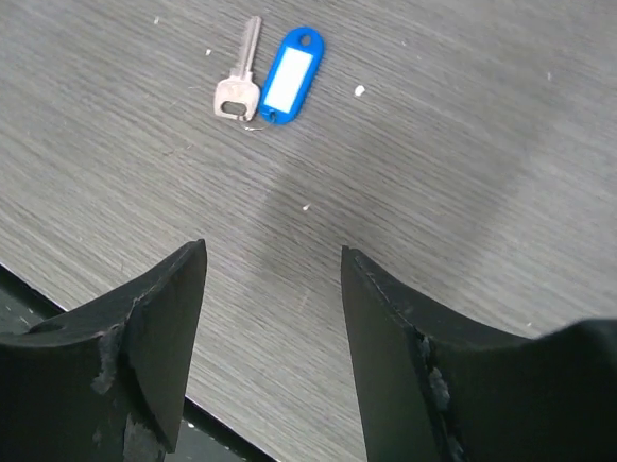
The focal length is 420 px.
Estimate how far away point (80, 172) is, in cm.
23.8
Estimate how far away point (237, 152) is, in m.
0.216
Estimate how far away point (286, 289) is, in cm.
21.5
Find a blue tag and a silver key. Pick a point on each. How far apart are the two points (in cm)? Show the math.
Blue tag: pixel (292, 73), depth: about 20.1 cm
Silver key: pixel (238, 89), depth: about 21.0 cm
Offset across the image: about 2.8 cm
Depth offset = 21.0 - 20.1 = 0.9 cm
Distance = sqrt(offset across the image^2 + depth offset^2) = sqrt(2.8^2 + 0.9^2) = 2.9 cm
